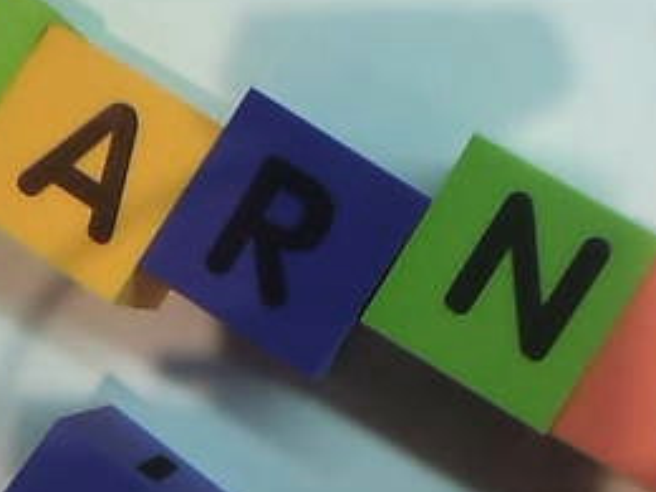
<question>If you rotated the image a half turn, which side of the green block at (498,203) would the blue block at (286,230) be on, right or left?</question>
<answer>Right</answer>
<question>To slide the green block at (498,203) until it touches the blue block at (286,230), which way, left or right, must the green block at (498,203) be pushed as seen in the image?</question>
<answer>Left</answer>
